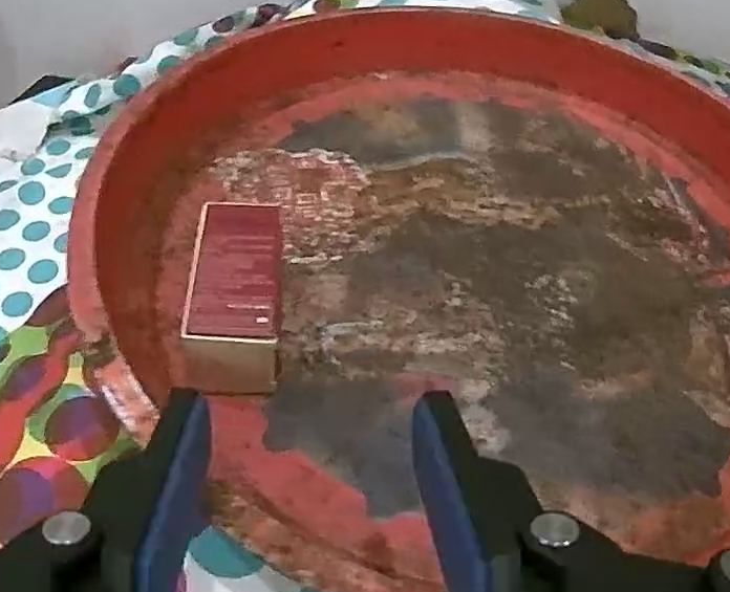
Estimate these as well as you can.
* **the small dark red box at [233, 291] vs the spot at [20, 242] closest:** The small dark red box at [233, 291].
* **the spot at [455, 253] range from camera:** 25.6 cm.
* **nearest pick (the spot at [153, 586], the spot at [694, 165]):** The spot at [153, 586].
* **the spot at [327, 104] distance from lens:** 32.3 cm.
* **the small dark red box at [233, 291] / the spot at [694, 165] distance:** 26.1 cm.
